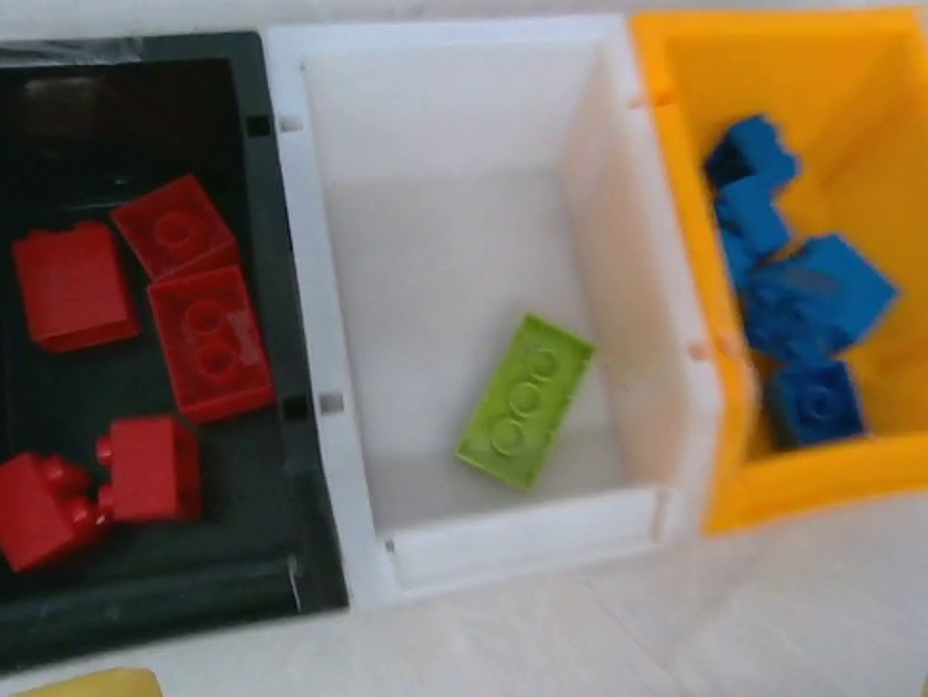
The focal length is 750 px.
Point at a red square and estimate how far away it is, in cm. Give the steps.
Pixel: (71, 278)
Endpoints: (63, 232), (87, 345)
Apparent span = √((87 − 63)² + (345 − 232)²) = 116 px
Real span ≈ 4.1 cm
Distance = focal length × real span / apparent span = 750 × 4.1 / 116 = 26.5 cm
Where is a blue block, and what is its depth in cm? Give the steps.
Pixel: (810, 401)
Endpoints: (769, 413), (855, 395)
Apparent span = √((855 − 769)² + (413 − 395)²) = 88 px
Real span ≈ 3.5 cm
Distance = focal length × real span / apparent span = 750 × 3.5 / 88 = 29.8 cm
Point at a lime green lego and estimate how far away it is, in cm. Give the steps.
Pixel: (530, 391)
Endpoints: (491, 474), (563, 330)
Apparent span = √((563 − 491)² + (474 − 330)²) = 161 px
Real span ≈ 6.4 cm
Distance = focal length × real span / apparent span = 750 × 6.4 / 161 = 29.8 cm
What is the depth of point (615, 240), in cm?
27.4
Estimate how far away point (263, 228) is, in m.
0.22
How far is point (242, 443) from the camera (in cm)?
27.6
